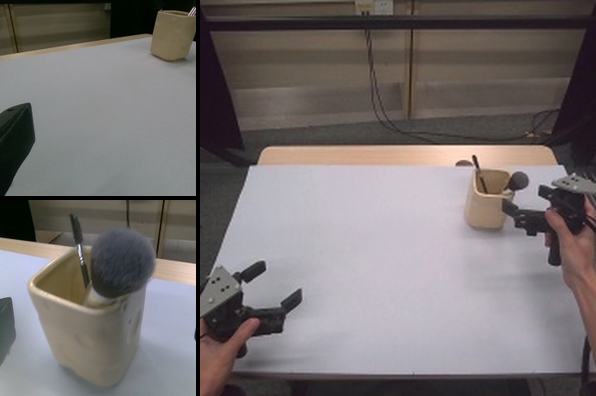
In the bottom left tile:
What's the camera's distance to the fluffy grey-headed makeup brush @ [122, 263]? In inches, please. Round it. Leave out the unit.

3

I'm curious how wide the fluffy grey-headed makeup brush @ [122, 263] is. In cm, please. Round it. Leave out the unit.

3

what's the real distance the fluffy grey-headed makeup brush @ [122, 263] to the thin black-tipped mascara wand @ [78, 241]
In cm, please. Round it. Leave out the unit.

11

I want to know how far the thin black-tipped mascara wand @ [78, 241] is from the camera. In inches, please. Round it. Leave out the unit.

7

